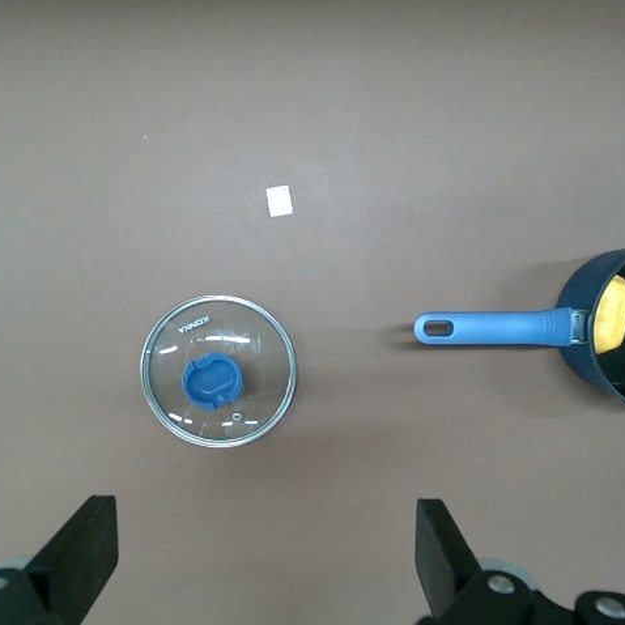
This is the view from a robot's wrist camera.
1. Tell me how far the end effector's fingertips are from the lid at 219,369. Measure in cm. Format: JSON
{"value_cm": 36}
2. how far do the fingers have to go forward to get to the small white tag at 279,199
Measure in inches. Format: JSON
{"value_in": 16}
